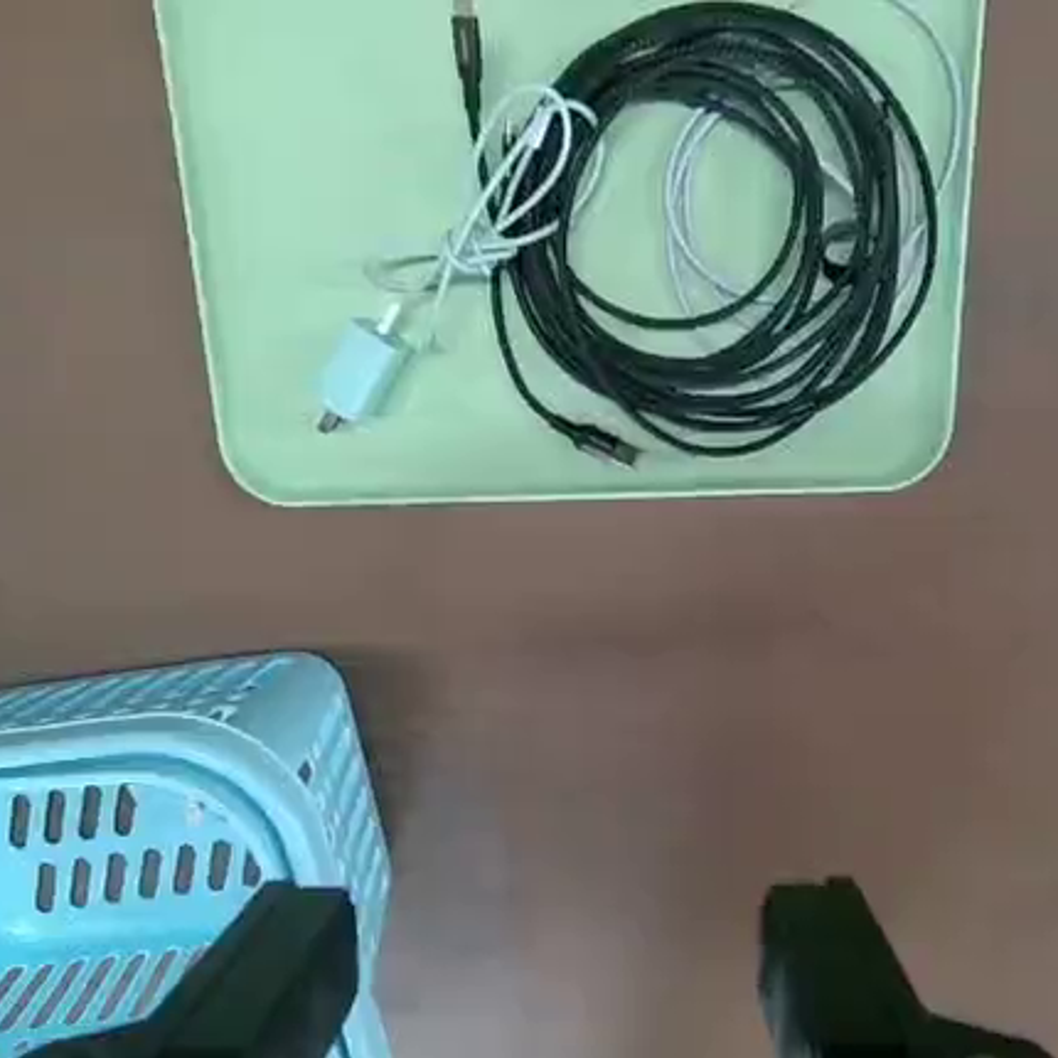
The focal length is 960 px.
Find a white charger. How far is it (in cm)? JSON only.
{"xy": [365, 375], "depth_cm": 48.2}
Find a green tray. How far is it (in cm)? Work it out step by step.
Position in the image: (276, 247)
Endpoints: (190, 253), (965, 253)
Apparent size = 965 - 190 = 775 px
Real size ~ 38.2 cm
Distance = focal length * real size / apparent size = 960 * 38.2 / 775 = 47.3 cm
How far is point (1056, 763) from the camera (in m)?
0.559
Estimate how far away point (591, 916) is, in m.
0.589
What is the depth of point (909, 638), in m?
0.534
